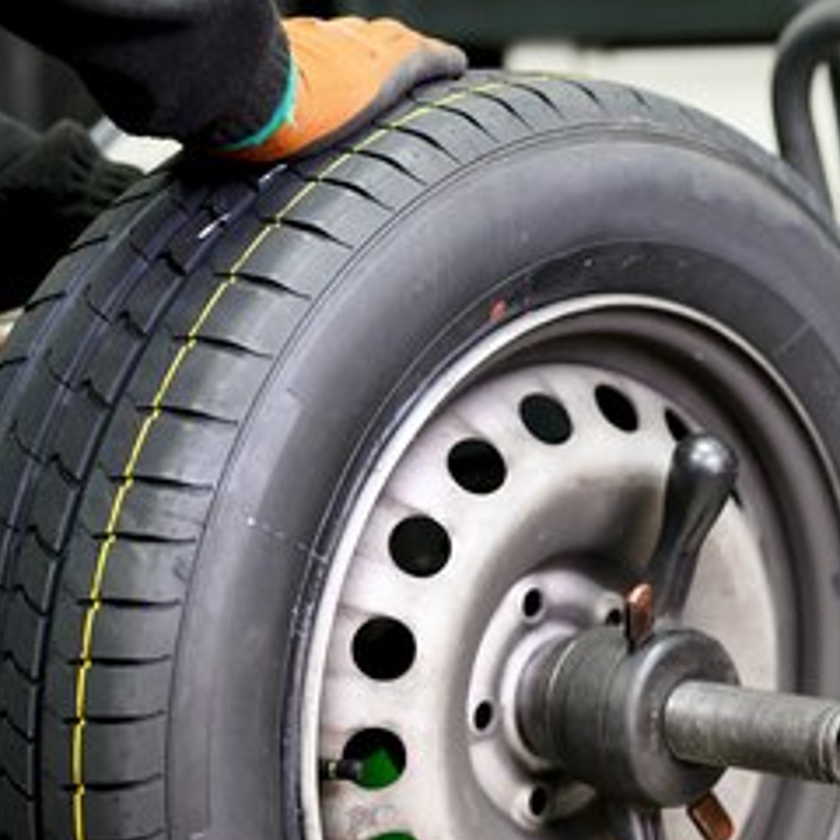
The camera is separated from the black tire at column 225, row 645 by 2.12 m.
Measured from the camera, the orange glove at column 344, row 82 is 2.22 m away.
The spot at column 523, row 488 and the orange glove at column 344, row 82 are 0.24 m apart.
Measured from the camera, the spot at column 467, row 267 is 2.19 m away.
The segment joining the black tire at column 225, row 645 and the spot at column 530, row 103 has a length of 0.36 m.
